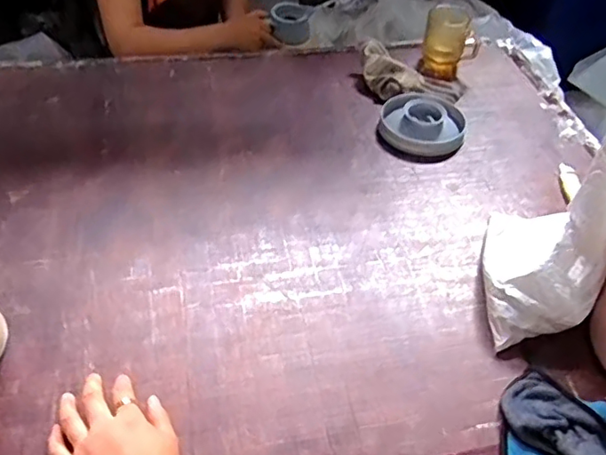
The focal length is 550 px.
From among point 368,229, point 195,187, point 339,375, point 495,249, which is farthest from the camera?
point 195,187

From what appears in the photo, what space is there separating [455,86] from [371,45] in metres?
0.163

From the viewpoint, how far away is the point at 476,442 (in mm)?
516

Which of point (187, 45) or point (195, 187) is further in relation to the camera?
point (187, 45)

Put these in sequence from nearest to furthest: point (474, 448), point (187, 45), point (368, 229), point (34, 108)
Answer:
point (474, 448) → point (368, 229) → point (34, 108) → point (187, 45)

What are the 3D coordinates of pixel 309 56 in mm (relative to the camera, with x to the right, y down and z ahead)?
(17, -305, 1082)

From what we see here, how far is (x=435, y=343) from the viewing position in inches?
23.79

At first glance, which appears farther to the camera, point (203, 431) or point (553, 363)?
point (553, 363)

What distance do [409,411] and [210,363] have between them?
0.218m

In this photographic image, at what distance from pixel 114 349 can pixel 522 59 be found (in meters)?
0.928

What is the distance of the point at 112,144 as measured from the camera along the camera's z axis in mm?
883

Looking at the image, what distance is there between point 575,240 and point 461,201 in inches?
8.90

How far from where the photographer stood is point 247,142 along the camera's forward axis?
88.5cm

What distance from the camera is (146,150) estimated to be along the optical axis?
87.9 cm

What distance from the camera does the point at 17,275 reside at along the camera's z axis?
2.263 ft

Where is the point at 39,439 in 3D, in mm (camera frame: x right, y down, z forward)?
(-251, 204, 528)

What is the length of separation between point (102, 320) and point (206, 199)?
235 millimetres

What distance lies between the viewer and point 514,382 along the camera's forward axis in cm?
56.8

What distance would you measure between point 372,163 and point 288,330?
336mm

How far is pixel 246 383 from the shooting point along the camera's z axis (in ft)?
1.879

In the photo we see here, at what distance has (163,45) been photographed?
1.364m

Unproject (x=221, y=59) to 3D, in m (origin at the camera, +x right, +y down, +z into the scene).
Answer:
(-0.140, -0.291, 1.069)

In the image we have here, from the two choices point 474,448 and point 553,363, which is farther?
point 553,363
